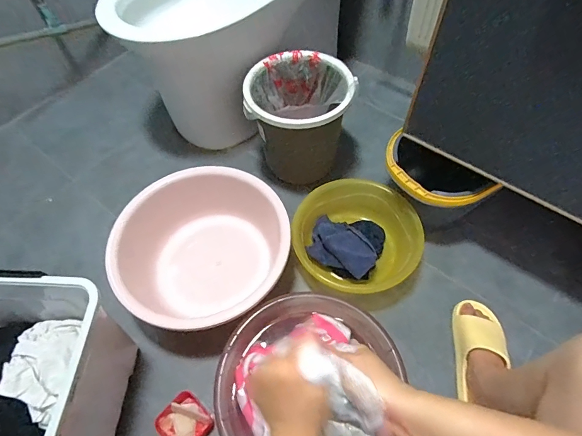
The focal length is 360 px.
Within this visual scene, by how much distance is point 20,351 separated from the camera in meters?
0.609

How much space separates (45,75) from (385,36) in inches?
44.32

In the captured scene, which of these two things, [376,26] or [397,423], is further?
[376,26]

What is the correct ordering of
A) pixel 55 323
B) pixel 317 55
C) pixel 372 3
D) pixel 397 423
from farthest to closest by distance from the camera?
pixel 372 3
pixel 317 55
pixel 55 323
pixel 397 423

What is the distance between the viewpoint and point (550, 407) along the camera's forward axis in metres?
0.355

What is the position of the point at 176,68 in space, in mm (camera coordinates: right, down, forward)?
(-295, -384, 923)

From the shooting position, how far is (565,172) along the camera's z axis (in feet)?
2.063

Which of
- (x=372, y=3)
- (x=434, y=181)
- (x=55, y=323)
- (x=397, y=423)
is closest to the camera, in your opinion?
(x=397, y=423)

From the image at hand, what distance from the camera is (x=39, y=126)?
1172mm

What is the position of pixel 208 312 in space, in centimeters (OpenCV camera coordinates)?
(-20.5, 23.6, 89.5)

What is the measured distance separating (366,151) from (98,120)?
0.862m

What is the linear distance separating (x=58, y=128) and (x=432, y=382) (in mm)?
1284

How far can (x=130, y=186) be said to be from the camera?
1040mm

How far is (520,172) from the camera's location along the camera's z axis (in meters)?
0.678

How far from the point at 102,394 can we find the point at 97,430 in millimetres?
60

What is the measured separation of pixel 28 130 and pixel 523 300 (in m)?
1.495

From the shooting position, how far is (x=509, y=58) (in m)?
0.586

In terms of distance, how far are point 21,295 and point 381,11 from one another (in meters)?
1.181

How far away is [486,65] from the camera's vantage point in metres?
0.618

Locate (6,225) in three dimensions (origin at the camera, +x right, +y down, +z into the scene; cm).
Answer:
(-77.1, 2.1, 97.4)

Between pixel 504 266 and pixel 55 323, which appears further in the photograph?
pixel 504 266

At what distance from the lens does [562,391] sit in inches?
13.64

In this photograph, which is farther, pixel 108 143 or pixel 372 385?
pixel 108 143
